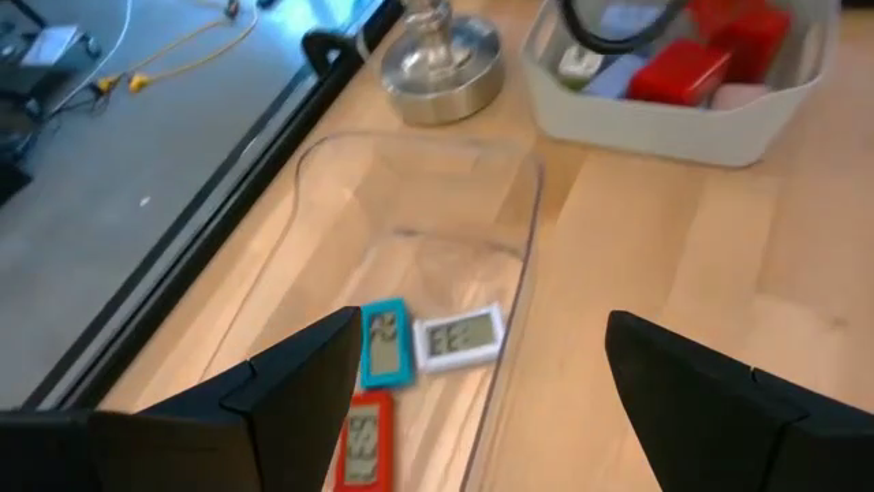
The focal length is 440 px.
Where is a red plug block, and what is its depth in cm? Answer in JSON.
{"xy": [680, 77], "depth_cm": 32.3}
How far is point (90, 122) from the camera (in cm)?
230.8
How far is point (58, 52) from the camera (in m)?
2.504
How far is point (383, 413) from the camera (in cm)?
29.1
